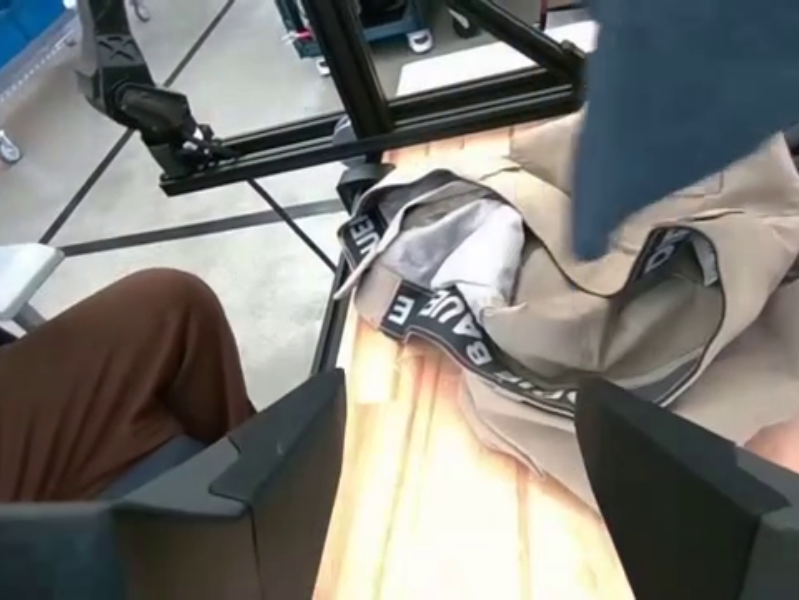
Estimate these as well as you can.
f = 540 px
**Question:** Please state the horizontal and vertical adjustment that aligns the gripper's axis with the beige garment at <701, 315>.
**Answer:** right by 14.1 cm / down by 5.0 cm

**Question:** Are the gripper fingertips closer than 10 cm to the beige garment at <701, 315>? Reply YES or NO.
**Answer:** NO

